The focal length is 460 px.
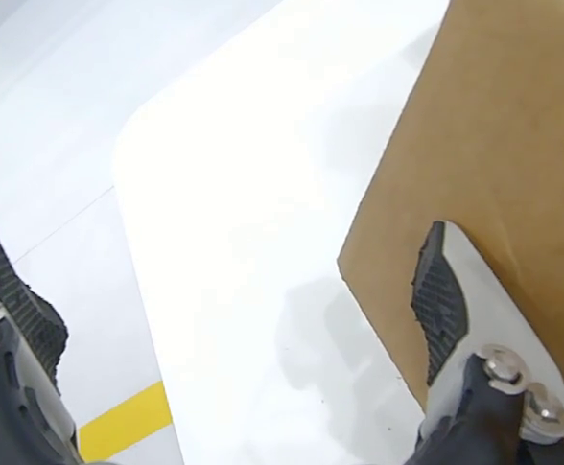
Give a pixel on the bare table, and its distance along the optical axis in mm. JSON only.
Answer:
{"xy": [228, 169], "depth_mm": 598}

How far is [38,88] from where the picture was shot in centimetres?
172.2

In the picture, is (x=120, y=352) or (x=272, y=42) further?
(x=120, y=352)

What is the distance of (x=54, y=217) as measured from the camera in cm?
145.6

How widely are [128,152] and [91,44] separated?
1.26 m

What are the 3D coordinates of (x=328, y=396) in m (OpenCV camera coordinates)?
(0.044, 0.157, 0.455)

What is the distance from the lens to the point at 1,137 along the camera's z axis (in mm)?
1723

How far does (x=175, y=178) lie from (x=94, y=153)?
3.226 feet

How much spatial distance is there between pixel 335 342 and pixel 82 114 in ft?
4.68

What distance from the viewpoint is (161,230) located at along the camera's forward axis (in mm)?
604

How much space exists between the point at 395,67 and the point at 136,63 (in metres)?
1.22

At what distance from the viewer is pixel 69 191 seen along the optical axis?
146.3 centimetres

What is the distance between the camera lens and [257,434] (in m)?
0.47

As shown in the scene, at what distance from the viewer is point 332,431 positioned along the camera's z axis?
44.3 centimetres

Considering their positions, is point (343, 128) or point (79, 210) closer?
point (343, 128)

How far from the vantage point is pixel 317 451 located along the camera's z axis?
0.44 metres

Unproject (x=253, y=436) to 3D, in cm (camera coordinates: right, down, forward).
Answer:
(-2.9, 20.4, 46.7)
